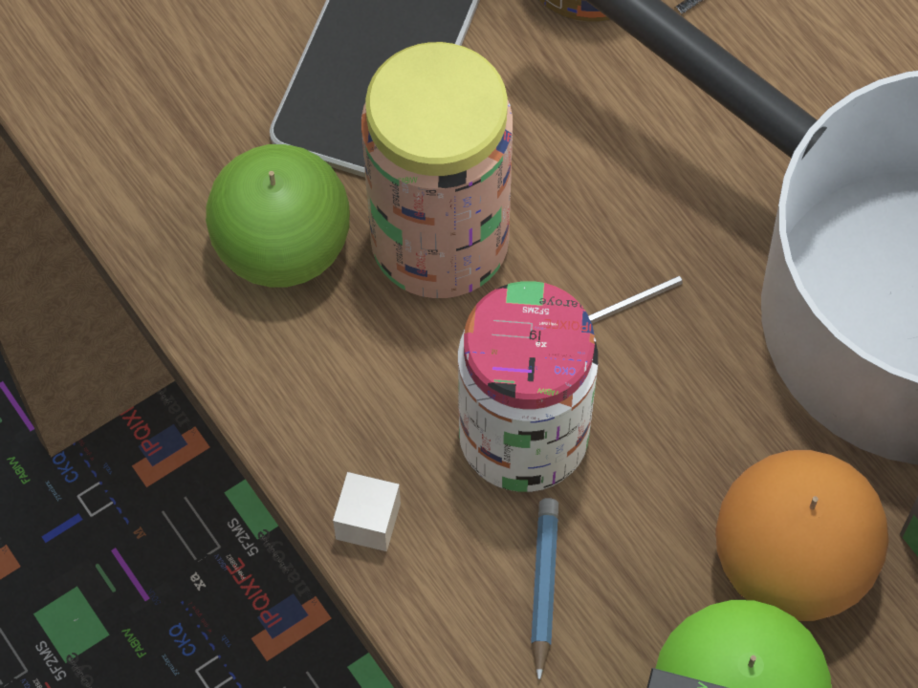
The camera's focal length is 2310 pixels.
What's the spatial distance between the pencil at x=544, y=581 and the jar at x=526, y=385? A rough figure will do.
118 millimetres
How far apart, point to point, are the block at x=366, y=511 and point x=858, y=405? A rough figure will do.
237 millimetres
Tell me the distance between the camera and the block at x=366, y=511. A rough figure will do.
1086 millimetres
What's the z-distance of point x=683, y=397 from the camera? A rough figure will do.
1138 millimetres
